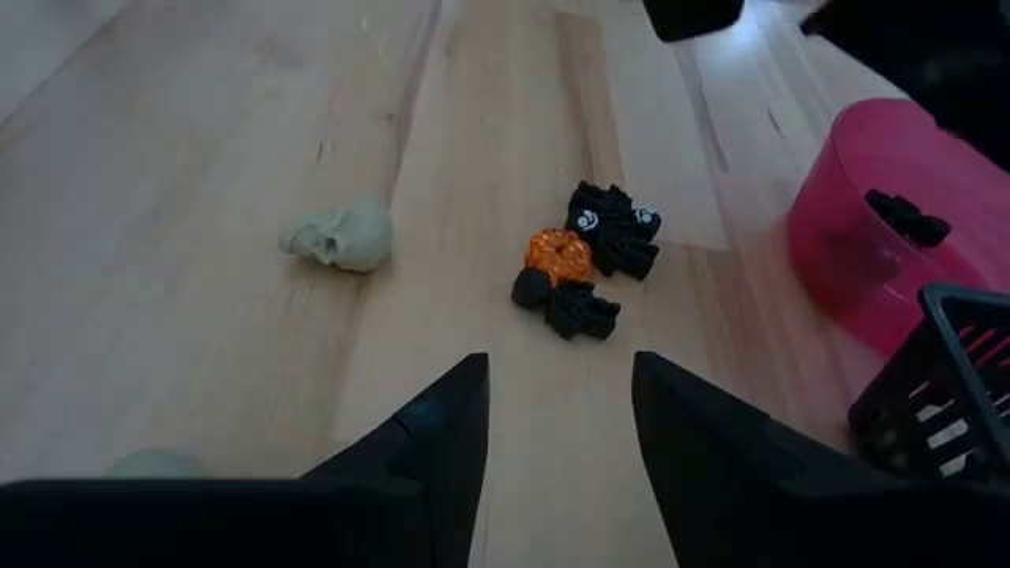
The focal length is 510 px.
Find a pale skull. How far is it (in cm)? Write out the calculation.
Position in the image: (340, 237)
Endpoints: (302, 257), (391, 226)
Span in pixels = √((391 − 302)² + (257 − 226)²) = 94 px
Real span ≈ 2.9 cm
Depth = focal length × real span ÷ span in pixels = 510 × 2.9 ÷ 94 = 15.7 cm
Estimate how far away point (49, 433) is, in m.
0.124
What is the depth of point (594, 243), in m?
0.189
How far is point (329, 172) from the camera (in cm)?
19.4
